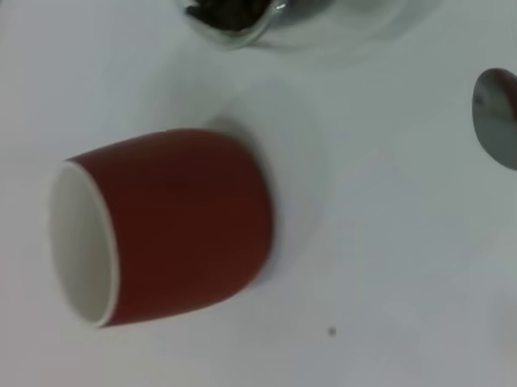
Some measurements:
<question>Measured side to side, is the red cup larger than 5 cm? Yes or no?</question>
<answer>Yes</answer>
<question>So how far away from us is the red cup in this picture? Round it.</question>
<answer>Approx. 37 cm</answer>
